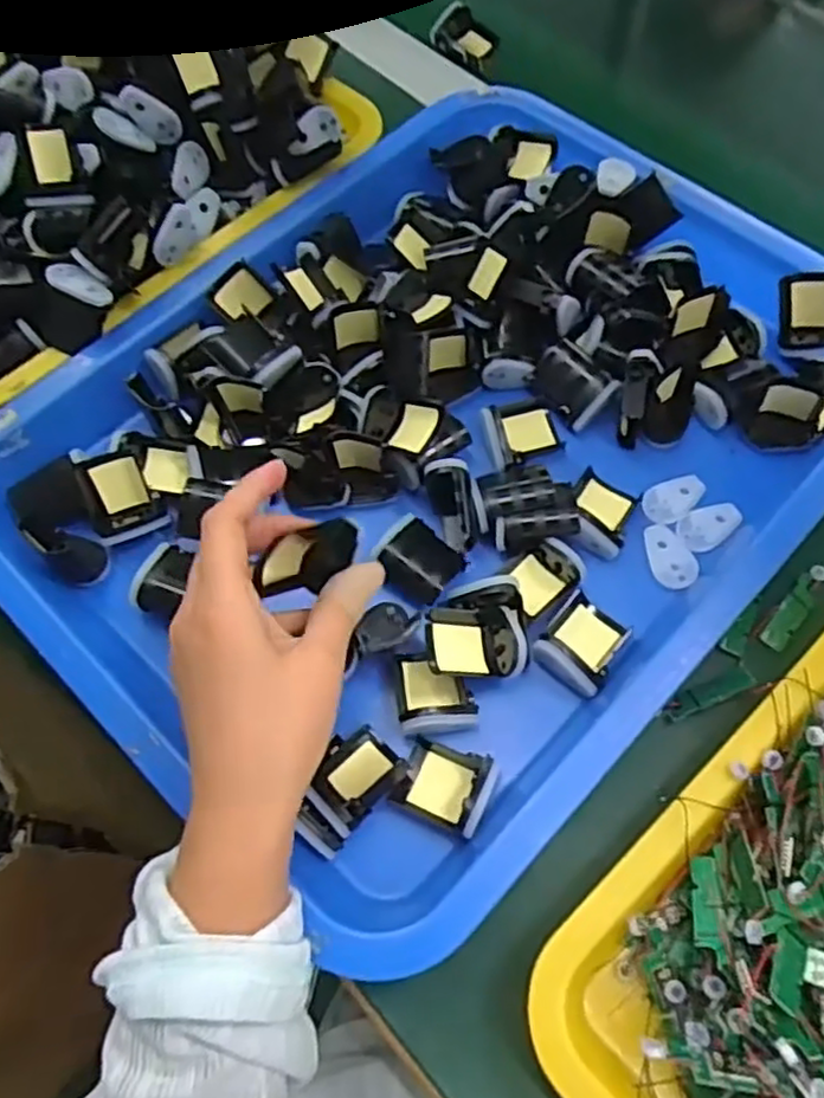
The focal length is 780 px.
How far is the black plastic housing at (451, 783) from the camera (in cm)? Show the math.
Edges: (406, 768), (488, 804)
Real size ≈ 3.9 cm
Size in pixels = √((488 - 406)² + (804 - 768)²) = 90 px
Depth = focal length × real size / size in pixels = 780 × 3.9 / 90 = 33.8 cm
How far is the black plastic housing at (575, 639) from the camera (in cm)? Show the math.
Edges: (538, 636), (602, 688)
Real size ≈ 3.9 cm
Size in pixels = √((602 - 538)² + (688 - 636)²) = 82 px
Depth = focal length × real size / size in pixels = 780 × 3.9 / 82 = 37.1 cm
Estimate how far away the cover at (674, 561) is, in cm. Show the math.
Edges: (645, 528), (689, 587)
Real size ≈ 3.7 cm
Size in pixels = √((689 - 645)² + (587 - 528)²) = 74 px
Depth = focal length × real size / size in pixels = 780 × 3.7 / 74 = 39.0 cm
